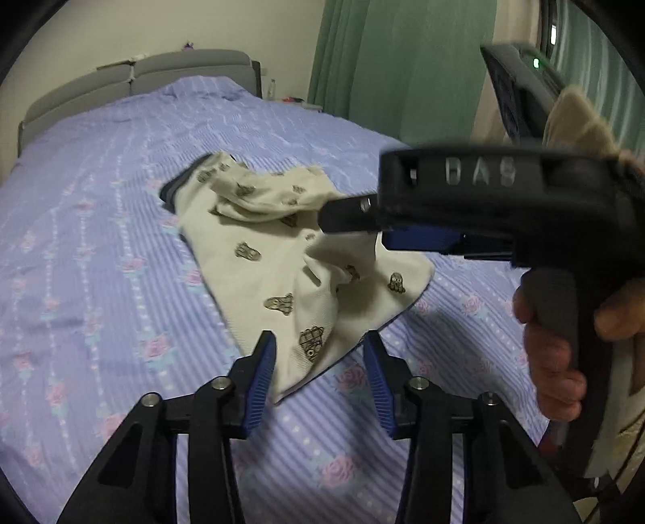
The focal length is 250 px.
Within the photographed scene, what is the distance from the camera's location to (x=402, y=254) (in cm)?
23.5

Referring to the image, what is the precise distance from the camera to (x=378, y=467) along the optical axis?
0.368ft

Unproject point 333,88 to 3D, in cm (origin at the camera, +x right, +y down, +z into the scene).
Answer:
(11.3, -148.4, 157.9)

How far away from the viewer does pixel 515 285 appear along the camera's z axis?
27.2 centimetres

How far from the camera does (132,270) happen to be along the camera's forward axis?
0.165 meters

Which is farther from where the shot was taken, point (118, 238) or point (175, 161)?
point (175, 161)

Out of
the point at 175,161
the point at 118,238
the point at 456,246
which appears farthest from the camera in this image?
the point at 175,161

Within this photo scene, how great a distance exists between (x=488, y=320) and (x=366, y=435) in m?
0.182

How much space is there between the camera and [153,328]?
13.8 centimetres

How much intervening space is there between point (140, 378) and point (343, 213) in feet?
0.495

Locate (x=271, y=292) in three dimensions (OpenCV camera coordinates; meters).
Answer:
(-0.034, 0.013, 0.178)

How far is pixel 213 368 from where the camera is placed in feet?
0.437

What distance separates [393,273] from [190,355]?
179 millimetres

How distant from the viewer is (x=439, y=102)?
3.467ft

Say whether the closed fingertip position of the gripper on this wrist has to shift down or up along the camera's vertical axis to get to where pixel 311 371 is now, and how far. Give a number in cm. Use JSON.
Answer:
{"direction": "down", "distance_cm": 2.6}

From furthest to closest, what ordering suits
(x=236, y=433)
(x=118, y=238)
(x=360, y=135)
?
(x=360, y=135) > (x=118, y=238) > (x=236, y=433)

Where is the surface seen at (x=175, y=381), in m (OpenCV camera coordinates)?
(-0.084, 0.063, 0.119)

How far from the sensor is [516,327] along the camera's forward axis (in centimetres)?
21.5

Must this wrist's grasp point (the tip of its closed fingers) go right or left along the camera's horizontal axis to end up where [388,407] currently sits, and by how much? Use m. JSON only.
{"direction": "right", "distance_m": 0.024}

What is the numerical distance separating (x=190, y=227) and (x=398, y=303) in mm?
197

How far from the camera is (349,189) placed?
33.5cm

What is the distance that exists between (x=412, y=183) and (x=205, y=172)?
226 mm

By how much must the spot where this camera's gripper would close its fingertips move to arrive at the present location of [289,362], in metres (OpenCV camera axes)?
(-0.018, 0.019, 0.015)

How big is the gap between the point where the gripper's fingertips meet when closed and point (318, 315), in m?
0.022

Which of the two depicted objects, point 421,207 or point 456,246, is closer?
point 421,207

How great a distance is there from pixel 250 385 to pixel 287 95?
244.0cm
